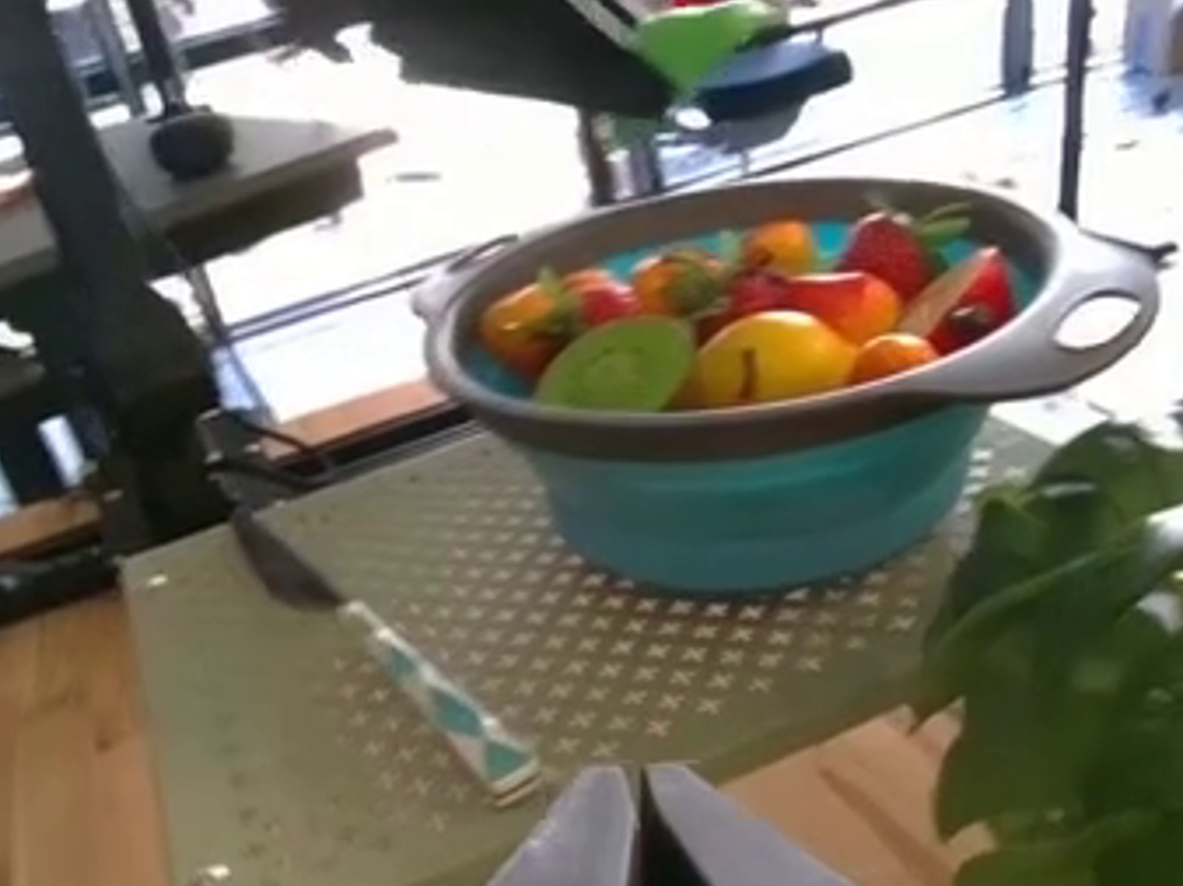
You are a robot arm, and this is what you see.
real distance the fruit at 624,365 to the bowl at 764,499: 2.2 inches.
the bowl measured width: 6.6 inches.
